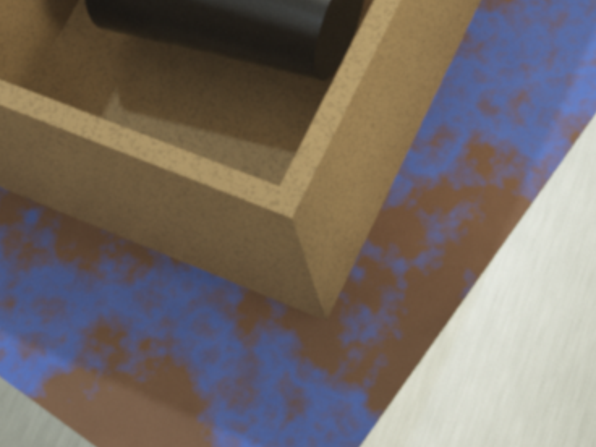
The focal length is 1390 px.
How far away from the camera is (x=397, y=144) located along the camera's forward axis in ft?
2.091

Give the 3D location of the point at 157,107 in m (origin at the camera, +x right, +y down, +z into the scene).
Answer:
(-0.069, -0.057, 0.685)

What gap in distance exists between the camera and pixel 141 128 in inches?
26.82

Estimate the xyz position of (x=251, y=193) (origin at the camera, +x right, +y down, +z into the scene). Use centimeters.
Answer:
(-1.8, -1.1, 53.0)

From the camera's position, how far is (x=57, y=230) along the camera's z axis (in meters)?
0.669

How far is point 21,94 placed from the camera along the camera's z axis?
22.06 inches

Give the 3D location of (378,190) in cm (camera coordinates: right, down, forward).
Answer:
(3.6, -1.5, 63.5)

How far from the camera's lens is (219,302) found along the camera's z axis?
644 millimetres

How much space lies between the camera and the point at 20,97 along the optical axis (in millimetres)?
560

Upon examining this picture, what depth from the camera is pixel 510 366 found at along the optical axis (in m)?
0.615

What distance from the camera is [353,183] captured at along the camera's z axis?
590 millimetres

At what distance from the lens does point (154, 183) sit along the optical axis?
1.846 ft
